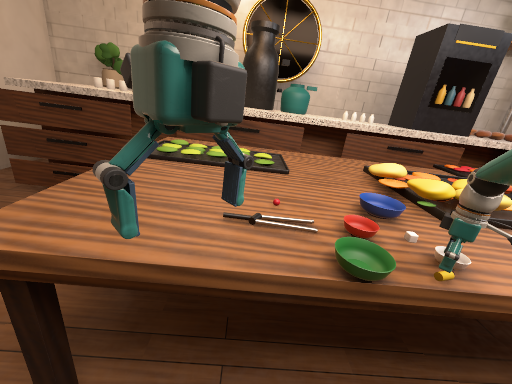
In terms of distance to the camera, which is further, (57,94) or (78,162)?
(78,162)

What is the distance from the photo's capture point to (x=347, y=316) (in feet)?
4.70

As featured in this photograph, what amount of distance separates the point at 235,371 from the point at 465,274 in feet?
3.25

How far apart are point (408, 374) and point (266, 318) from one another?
0.74 metres

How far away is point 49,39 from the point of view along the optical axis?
10.804 ft

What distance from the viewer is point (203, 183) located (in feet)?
3.56

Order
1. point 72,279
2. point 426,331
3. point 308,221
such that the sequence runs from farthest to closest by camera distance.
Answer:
point 426,331 → point 308,221 → point 72,279

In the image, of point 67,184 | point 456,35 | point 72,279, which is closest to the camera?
point 72,279

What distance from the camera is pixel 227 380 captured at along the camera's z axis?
1027 millimetres

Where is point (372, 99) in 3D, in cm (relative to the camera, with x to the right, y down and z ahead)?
(182.4, -144.8, 364.1)

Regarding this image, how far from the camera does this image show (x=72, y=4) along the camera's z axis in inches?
124.01

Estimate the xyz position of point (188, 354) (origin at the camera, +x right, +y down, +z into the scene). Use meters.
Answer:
(-0.322, 0.774, 1.108)

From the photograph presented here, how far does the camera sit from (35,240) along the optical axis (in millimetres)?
575

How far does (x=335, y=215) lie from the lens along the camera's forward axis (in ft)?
3.07

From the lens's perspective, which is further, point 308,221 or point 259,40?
point 259,40

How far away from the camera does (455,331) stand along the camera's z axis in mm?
1427

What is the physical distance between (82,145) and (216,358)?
2208 mm

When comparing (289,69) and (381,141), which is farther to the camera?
(289,69)

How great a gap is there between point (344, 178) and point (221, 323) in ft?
3.69

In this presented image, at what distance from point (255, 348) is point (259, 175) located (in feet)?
2.94

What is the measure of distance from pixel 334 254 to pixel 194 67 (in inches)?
25.64

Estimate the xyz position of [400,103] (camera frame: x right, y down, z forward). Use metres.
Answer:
(1.687, -1.033, 2.715)

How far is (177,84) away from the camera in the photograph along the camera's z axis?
0.481 ft
